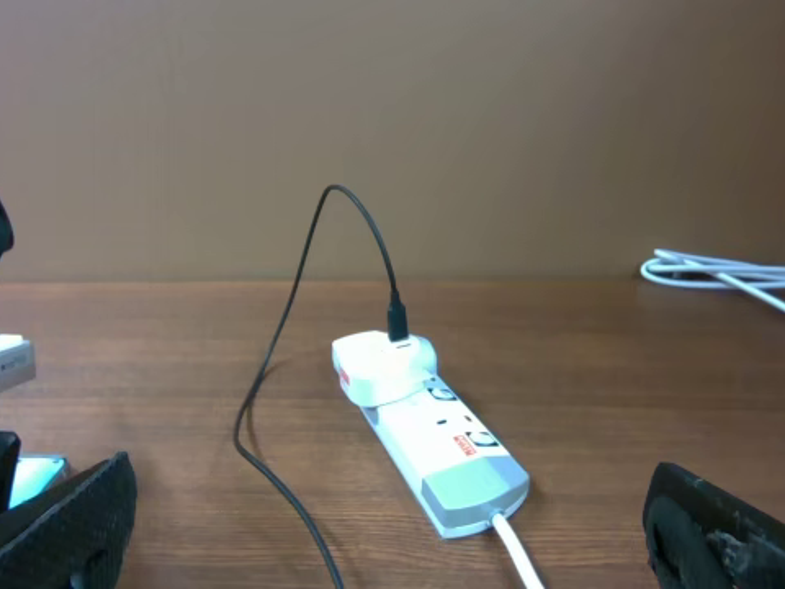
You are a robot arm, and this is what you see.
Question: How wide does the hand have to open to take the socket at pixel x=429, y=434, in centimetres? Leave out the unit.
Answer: 6.6

